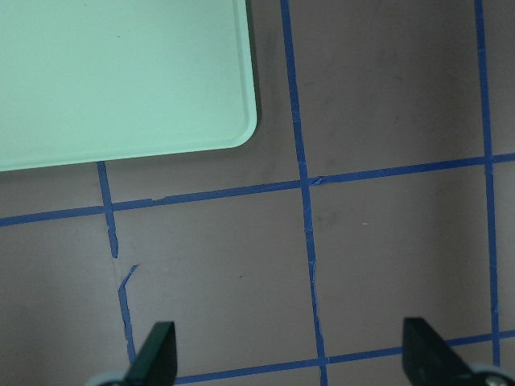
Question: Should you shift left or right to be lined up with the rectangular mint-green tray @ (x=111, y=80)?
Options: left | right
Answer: left

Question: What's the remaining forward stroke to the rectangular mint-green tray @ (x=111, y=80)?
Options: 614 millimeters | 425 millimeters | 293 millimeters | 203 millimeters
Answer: 293 millimeters

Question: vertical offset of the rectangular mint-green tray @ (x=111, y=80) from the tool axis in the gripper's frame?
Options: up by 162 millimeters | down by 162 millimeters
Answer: up by 162 millimeters

